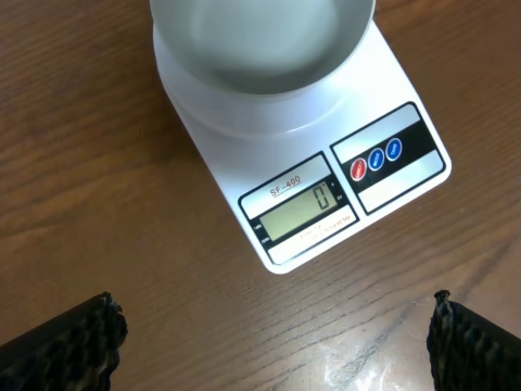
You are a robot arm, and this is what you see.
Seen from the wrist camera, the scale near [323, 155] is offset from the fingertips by 31mm right.
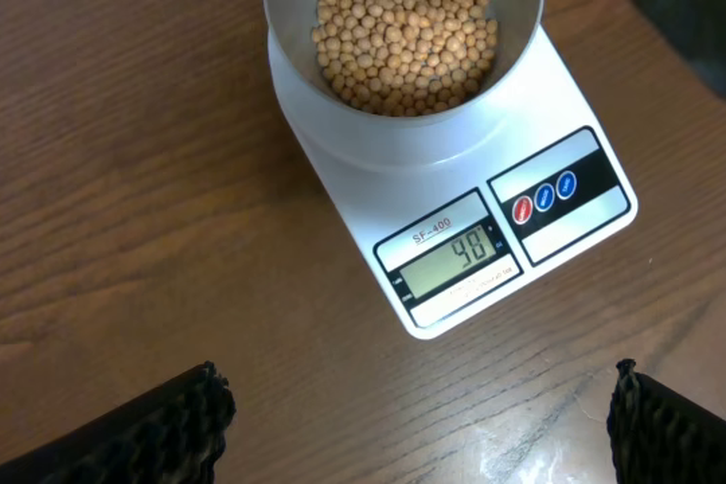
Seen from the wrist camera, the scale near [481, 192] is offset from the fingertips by 32mm right.
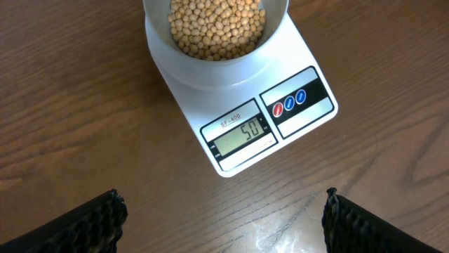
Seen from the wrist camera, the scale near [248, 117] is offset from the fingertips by 24mm right.
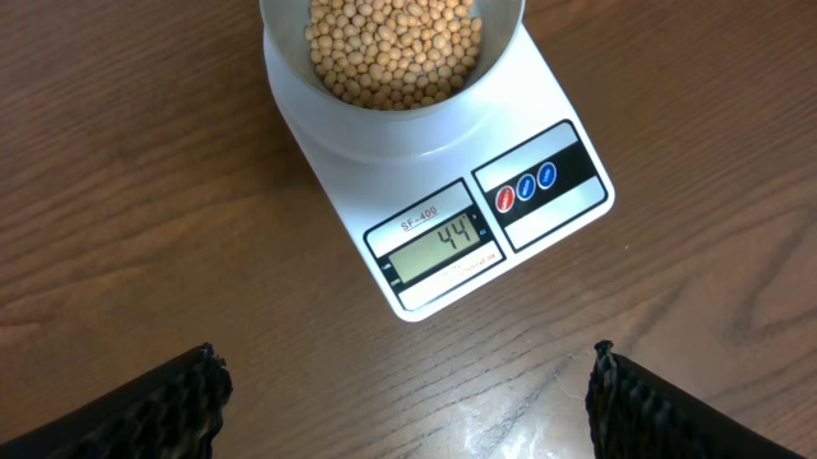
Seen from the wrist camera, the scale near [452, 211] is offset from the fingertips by 24mm right.
